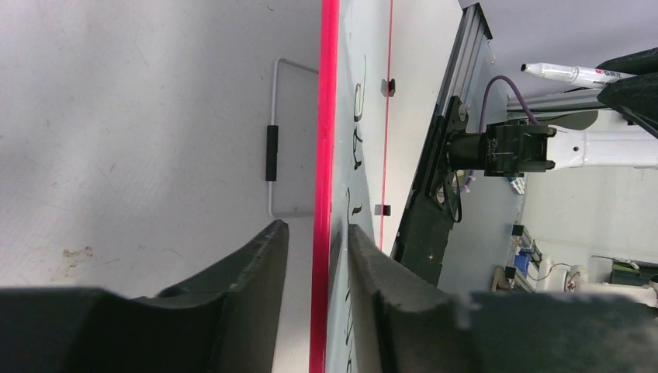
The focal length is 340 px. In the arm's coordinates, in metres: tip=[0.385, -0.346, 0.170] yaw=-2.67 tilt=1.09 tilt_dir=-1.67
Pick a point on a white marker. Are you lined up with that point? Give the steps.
White marker: at (583, 77)
Going straight down, the gripper lands at: (175, 205)
Gap right in the image ≈ 0.127 m
Gap up in the image ≈ 0.079 m
Image right, in the arm's axes = (cos(yaw), sin(yaw)) = (cos(-2.67), sin(-2.67)) = (-0.891, -0.454)
Image up, in the arm's axes = (-sin(yaw), cos(yaw)) = (0.454, -0.891)
Move = gap right * image right + gap up * image up = 0.127 * (-0.891, -0.454) + 0.079 * (0.454, -0.891) = (-0.077, -0.128) m
New position = tip + move = (0.385, -0.346) + (-0.077, -0.128) = (0.308, -0.474) m
Length of the move = sqrt((-0.077)^2 + (-0.128)^2) = 0.149 m
Lined up (within 0.02 m)? 0.149 >= 0.02, so no
